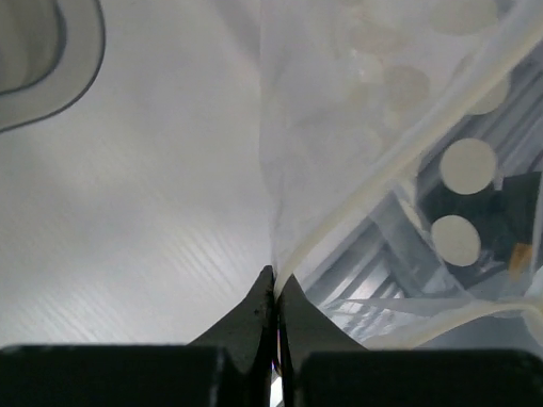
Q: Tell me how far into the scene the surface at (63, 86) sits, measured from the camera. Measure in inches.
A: 7 inches.
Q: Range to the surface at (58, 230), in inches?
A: 10 inches.
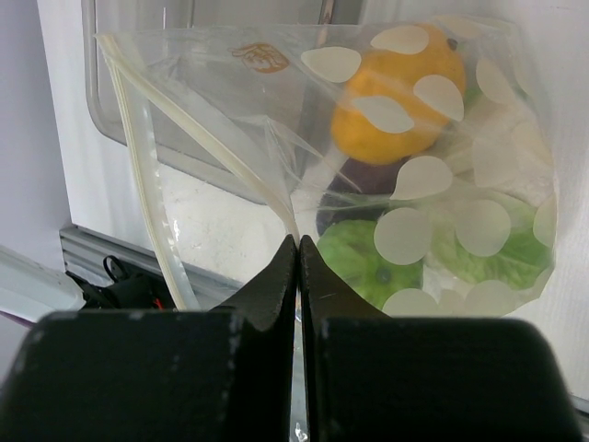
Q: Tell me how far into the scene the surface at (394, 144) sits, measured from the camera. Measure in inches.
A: 9 inches.
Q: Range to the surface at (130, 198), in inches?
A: 23 inches.
